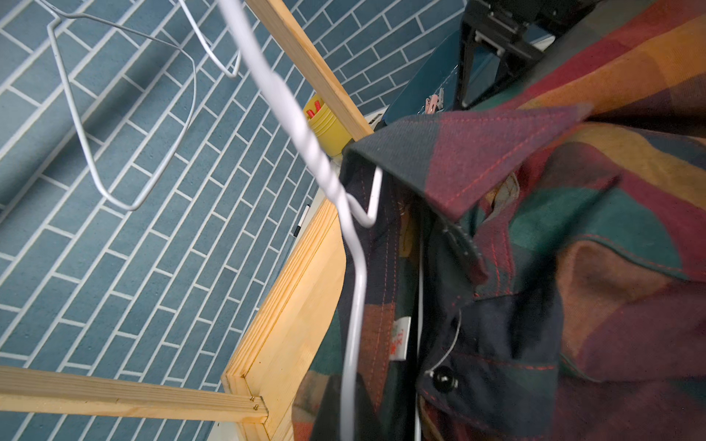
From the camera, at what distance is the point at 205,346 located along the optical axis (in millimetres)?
568

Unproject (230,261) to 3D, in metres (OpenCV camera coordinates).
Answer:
(-0.280, 0.057, 0.604)

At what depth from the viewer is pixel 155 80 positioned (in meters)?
0.500

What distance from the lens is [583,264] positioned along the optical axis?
9.0 centimetres

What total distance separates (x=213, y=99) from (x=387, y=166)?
64.1cm

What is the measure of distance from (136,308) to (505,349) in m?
0.616

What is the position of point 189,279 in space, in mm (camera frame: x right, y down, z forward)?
(-343, 90, 544)

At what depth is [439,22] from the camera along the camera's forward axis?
1.739ft

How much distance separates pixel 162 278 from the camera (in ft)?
1.679

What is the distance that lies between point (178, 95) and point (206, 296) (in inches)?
16.30

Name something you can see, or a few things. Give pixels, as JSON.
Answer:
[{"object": "thin white wire hanger", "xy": [359, 286]}]

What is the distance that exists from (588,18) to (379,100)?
65.9 centimetres

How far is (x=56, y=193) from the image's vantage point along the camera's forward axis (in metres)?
0.413

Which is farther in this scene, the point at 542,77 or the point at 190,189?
the point at 190,189

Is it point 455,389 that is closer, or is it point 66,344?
point 455,389

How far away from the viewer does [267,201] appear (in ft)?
2.180

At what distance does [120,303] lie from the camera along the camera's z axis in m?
0.467

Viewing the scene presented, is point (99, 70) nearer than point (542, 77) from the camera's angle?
No
